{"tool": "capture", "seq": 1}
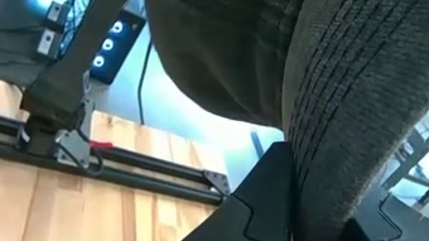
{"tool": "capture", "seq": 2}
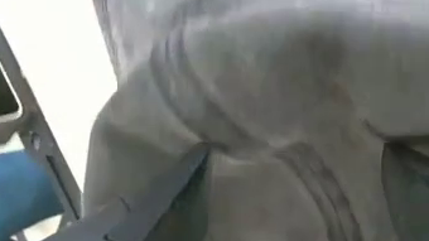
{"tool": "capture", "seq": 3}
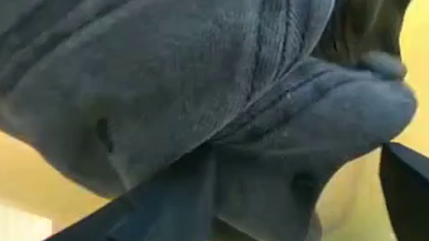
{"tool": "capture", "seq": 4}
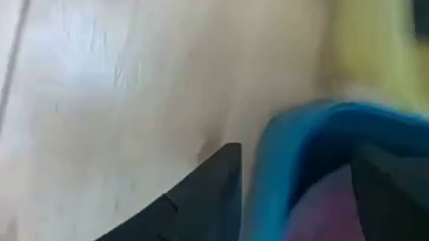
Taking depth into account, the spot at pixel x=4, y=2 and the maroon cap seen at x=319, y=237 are 14.4 centimetres apart.
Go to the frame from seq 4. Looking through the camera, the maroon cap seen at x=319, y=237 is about 14.3 centimetres away.
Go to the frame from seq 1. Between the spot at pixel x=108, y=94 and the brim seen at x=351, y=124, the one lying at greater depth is the spot at pixel x=108, y=94.
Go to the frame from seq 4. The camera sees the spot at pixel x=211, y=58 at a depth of 17.1 centimetres.
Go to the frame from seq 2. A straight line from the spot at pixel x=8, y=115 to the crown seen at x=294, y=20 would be 18.5 centimetres long.
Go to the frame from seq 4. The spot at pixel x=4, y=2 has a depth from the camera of 16.0 centimetres.
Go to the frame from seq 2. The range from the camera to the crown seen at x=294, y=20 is 9.7 centimetres.
